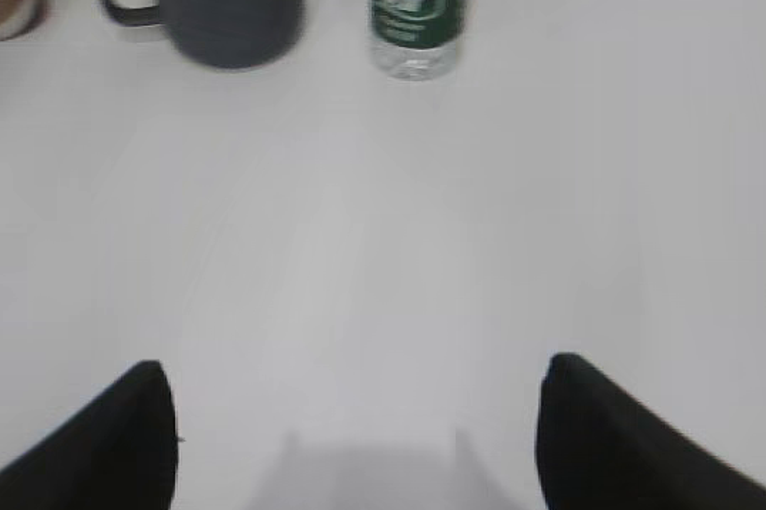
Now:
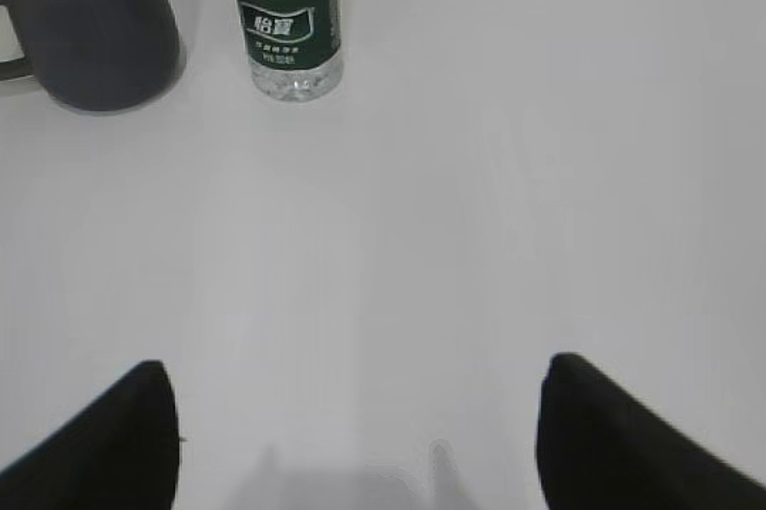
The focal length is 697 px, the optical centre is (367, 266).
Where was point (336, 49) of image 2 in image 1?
[459, 31]
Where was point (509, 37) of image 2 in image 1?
[643, 38]
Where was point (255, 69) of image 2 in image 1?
[375, 42]
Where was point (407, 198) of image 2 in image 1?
[511, 193]
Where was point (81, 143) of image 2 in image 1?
[198, 96]
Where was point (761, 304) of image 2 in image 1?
out of view
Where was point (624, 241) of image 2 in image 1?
[738, 270]
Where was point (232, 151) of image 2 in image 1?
[341, 123]
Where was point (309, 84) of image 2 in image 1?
[426, 64]
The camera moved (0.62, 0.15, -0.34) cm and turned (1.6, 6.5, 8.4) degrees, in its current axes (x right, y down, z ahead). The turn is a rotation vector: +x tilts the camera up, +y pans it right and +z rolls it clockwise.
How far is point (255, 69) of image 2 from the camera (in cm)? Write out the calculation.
In image 1: (375, 42)
Lens distortion: small
Without the rotation = (375, 42) rotated by (-1.6, -6.5, -8.4) degrees = (265, 69)
Shift in x = 265 - 255 = 10 px
Pixels from centre = 265 - 367 = -102 px
Depth = (focal length · move right - pixels from centre · move ahead) / shift = (697 · 0.62 - (-102) · (-0.34)) / 10 = (432.14 - 34.68) / 10 = 397.46 / 10 = 39.7 cm
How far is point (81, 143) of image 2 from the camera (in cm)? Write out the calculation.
In image 1: (198, 96)
Lens distortion: small
Without the rotation = (198, 96) rotated by (-1.6, -6.5, -8.4) degrees = (90, 144)
Shift in x = 90 - 81 = 9 px, too small to triangulate
Estimated depth ≈ 39.4 cm
